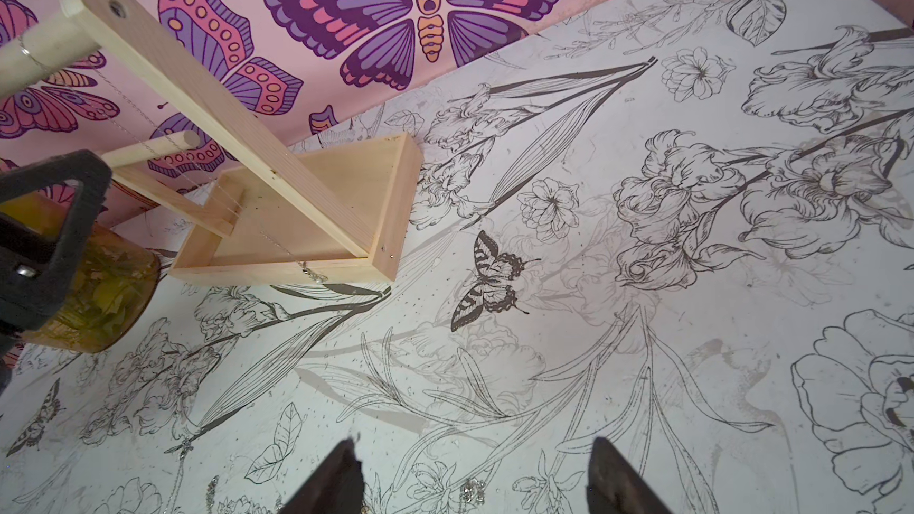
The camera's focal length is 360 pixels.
In this image, the pale wooden jewelry display stand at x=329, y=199 sits on the gripper's left.
The forward offset of the pale wooden jewelry display stand from the gripper's fingertips along the approach axis is 21.5 centimetres.
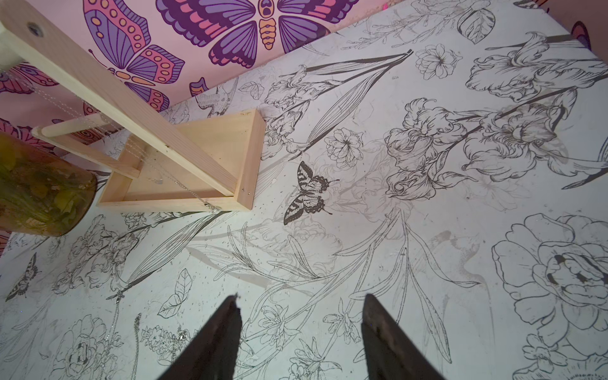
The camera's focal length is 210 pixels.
In this image, the pale wooden jewelry display stand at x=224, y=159 sits on the gripper's left.
The forward offset of the pale wooden jewelry display stand from the gripper's fingertips along the approach axis is 29.0 centimetres.
